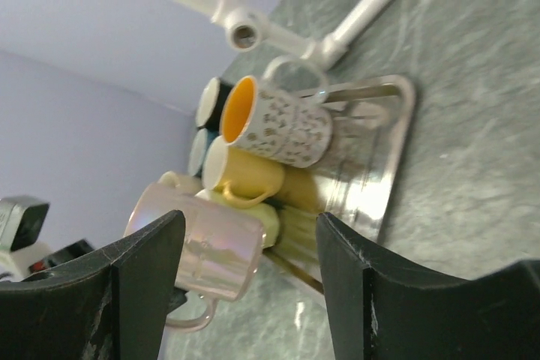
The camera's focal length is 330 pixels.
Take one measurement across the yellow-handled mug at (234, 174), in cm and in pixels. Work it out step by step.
Physical size ≈ 11.7 cm
Edge pixels: (205, 161), (274, 193)
Size in the image = sqrt((274 - 205)^2 + (193 - 161)^2) = 76 px
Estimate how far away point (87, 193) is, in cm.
79.9
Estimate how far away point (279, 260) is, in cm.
45.0
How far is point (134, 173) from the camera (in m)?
0.881
